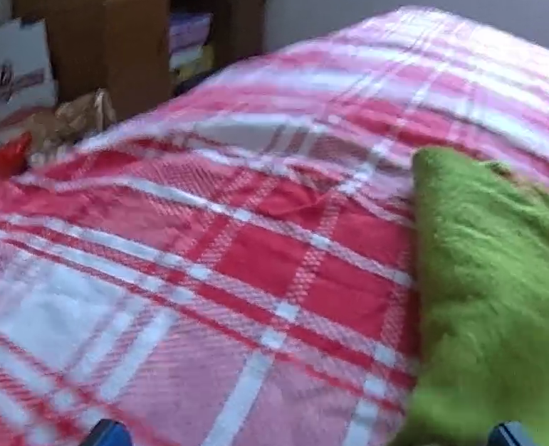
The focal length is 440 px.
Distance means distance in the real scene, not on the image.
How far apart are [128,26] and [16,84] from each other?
1.538 ft

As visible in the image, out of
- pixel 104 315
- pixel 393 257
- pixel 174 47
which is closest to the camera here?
pixel 104 315

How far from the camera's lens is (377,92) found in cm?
36.9

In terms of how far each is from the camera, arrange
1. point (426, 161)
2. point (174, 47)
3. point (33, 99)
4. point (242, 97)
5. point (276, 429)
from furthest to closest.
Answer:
point (174, 47)
point (33, 99)
point (242, 97)
point (426, 161)
point (276, 429)

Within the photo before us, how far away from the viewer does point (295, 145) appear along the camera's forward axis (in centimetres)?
24.9

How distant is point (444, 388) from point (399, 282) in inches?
2.23

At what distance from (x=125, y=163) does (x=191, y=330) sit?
13.8 centimetres

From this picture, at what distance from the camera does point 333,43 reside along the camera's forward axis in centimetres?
54.7

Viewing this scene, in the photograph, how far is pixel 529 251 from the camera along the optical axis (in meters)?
0.166

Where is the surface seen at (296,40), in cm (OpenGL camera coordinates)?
(9.8, 93.7, -208.5)

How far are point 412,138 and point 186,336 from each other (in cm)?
21.2

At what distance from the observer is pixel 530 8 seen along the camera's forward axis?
1.524 metres

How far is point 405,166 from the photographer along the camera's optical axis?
0.240 meters

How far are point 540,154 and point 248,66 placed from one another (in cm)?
30.0

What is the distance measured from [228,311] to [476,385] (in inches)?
3.38

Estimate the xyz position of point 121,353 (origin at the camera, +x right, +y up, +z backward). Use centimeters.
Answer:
(-5.2, -4.2, -13.4)

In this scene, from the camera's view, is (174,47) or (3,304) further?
(174,47)

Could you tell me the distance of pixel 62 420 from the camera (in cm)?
11.4

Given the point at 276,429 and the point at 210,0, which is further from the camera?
the point at 210,0

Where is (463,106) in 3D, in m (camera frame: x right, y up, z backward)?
(0.174, 0.116, -0.376)

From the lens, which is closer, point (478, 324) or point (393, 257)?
point (478, 324)

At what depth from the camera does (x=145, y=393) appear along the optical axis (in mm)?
123

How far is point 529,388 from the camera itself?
0.115m
